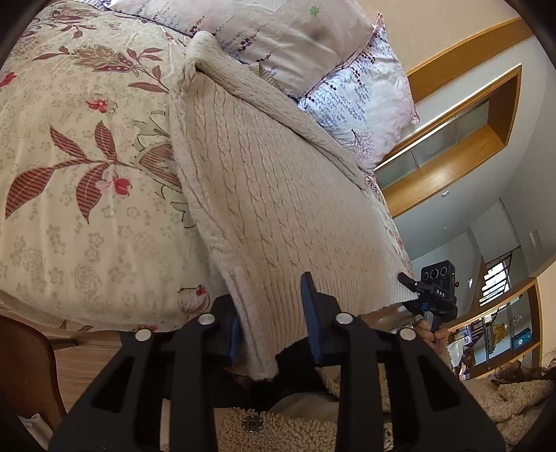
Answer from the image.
Q: How far off is the surface at (x=156, y=339) from whoever took this picture? A rough figure will do.
A: 63 mm
Q: How far off is the surface at (x=405, y=117) from whoever took this picture? A rough figure will do.
A: 590 mm
Q: How far off is the surface at (x=289, y=202) from whoever took this picture? A rough figure will do.
A: 197 mm
Q: How far off is the surface at (x=309, y=107) from whoever took this picture? A rough figure will do.
A: 470 mm
Q: How far off is the surface at (x=332, y=264) from whoever took this picture? A rough figure will do.
A: 204 mm
